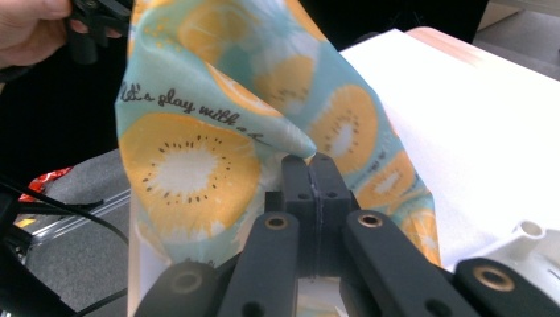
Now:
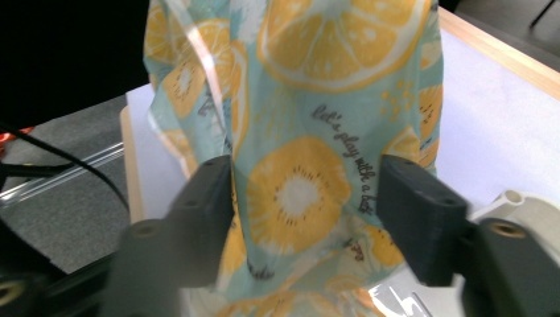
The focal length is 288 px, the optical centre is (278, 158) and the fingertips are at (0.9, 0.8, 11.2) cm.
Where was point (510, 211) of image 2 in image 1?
[532, 247]
